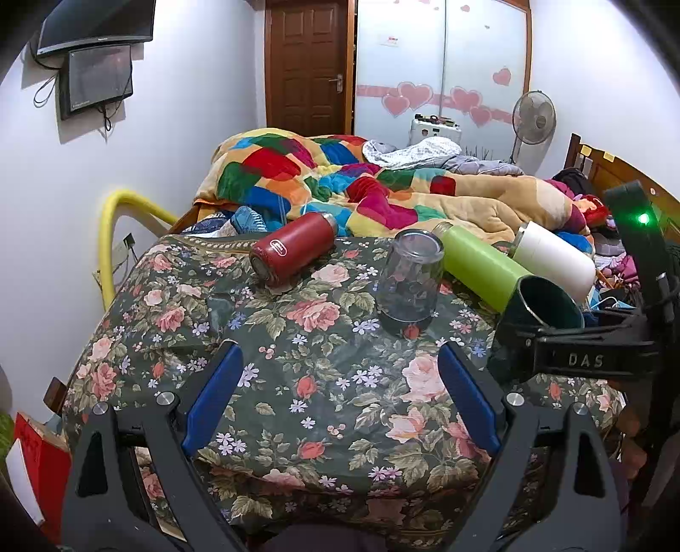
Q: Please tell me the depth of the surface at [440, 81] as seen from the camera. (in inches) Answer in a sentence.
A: The depth of the surface at [440, 81] is 61.4 inches.
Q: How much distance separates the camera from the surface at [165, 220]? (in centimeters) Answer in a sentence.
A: In camera coordinates, the surface at [165, 220] has a depth of 119.5 centimeters.
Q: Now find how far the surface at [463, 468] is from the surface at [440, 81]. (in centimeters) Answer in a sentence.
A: Measured point to point, the surface at [440, 81] and the surface at [463, 468] are 231.2 centimeters apart.
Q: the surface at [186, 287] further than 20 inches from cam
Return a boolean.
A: false
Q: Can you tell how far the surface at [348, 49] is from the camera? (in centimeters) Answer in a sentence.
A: Relative to the camera, the surface at [348, 49] sits at a depth of 146.2 centimeters.
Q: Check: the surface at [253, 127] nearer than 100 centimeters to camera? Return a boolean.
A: false
